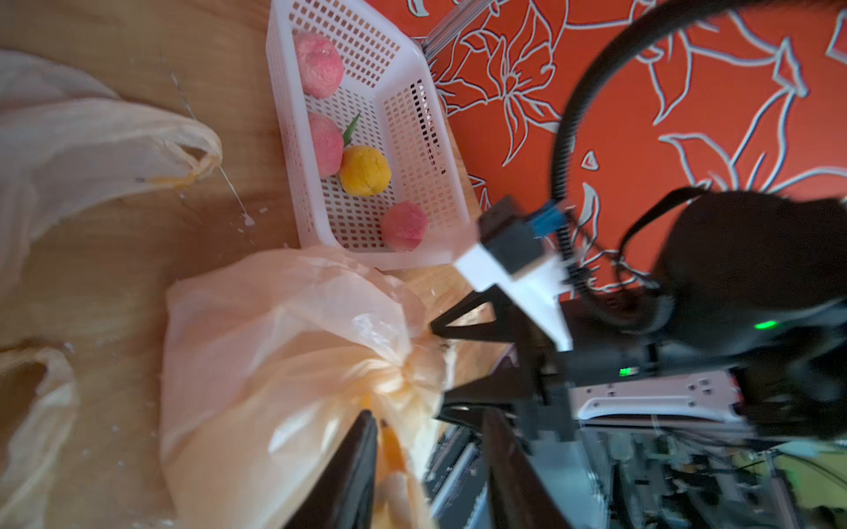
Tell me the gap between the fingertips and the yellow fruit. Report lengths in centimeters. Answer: Around 33.6cm, I'd say.
